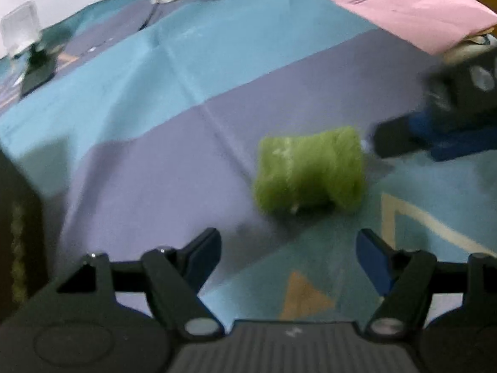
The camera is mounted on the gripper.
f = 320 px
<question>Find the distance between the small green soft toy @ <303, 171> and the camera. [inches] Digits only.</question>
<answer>7.4</answer>
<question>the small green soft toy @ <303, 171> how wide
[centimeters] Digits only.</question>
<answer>4.5</answer>
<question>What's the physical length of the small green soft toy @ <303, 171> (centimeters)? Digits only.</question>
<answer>6.5</answer>
